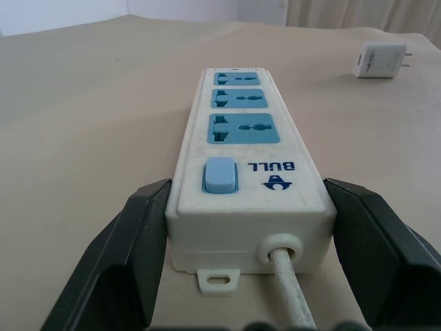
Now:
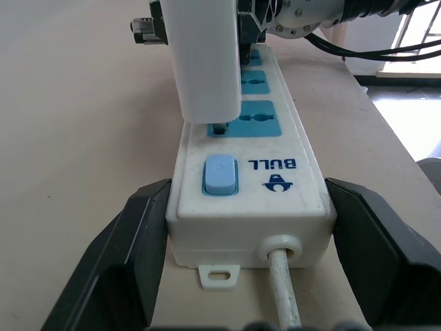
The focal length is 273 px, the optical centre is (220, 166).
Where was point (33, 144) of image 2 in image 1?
[168, 130]
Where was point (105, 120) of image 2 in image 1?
hidden
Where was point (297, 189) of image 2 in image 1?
moved
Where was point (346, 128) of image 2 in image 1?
out of view
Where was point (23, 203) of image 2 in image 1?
[161, 172]
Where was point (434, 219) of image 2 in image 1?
out of view
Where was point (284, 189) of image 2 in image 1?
moved
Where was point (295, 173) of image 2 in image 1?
moved
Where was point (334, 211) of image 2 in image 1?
on the gripper
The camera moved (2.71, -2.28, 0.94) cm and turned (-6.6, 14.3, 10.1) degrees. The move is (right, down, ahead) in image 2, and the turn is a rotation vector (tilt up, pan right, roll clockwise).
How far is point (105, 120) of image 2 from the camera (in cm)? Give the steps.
Same point in image 1: hidden, so can't triangulate
Estimated depth ≈ 19.2 cm
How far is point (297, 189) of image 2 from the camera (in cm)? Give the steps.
Same point in image 1: it moved, so can't triangulate
Estimated depth ≈ 9.6 cm
